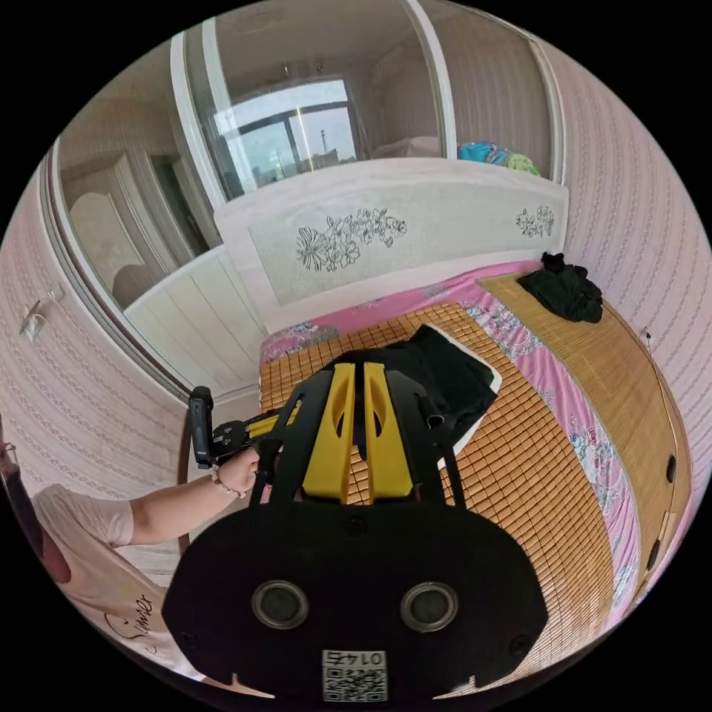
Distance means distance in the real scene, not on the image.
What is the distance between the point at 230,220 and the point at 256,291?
0.257m

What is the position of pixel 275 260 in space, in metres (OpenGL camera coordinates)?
(-0.265, 0.328, -0.595)

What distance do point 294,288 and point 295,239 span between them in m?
0.173

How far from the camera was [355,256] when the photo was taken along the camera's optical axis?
0.649 meters

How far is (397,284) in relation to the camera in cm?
75.6

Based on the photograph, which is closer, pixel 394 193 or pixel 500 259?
pixel 394 193

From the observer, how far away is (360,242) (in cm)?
61.8

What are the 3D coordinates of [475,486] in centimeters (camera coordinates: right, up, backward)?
(24.3, -25.4, -34.3)

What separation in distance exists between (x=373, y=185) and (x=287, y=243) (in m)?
0.324

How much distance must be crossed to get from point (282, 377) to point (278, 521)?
610 mm

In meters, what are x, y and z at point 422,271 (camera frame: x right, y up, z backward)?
(0.252, 0.352, -0.740)

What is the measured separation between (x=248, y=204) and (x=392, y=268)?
1.727ft

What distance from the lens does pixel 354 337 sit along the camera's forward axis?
672 mm

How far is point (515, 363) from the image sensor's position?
508 mm

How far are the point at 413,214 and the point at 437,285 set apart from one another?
0.983 ft

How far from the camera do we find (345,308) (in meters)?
0.778

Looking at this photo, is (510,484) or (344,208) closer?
(510,484)

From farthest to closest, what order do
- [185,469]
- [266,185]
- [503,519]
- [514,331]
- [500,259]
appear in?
[185,469] > [500,259] > [514,331] > [266,185] > [503,519]

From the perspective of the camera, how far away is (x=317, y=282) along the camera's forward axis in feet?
2.240

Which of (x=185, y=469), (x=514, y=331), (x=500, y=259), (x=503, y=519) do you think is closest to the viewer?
(x=503, y=519)

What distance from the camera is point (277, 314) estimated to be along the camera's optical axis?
0.728m

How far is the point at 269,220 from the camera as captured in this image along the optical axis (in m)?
0.503

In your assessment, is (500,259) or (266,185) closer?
(266,185)
